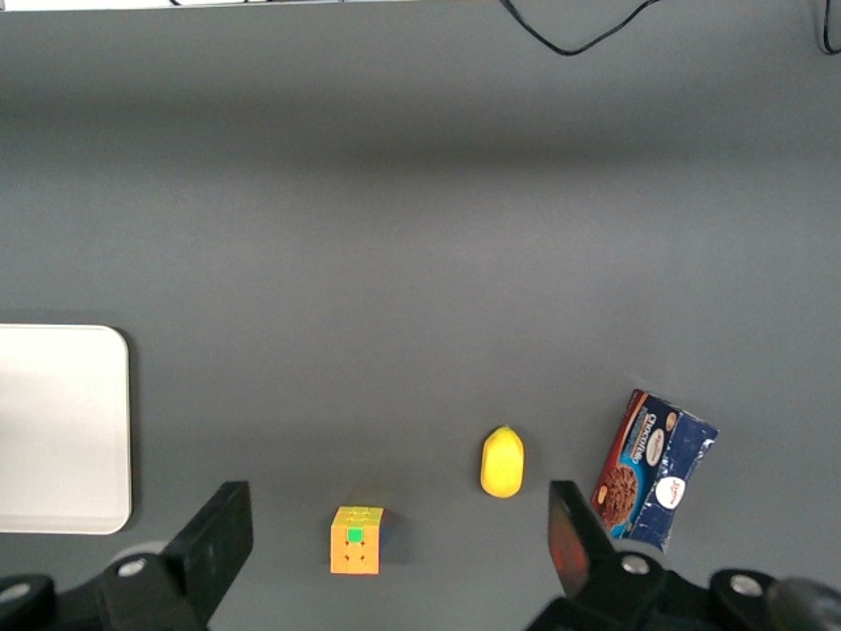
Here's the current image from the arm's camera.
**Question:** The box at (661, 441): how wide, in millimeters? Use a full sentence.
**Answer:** A gripper closing on the box at (661, 441) needs an opening of about 89 millimeters.

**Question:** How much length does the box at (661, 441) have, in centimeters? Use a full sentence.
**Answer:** Based on the photo, the length of the box at (661, 441) is estimated at 15.5 centimeters.

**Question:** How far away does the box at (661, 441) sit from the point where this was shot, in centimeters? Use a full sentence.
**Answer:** The camera sees the box at (661, 441) at a depth of 54.2 centimeters.

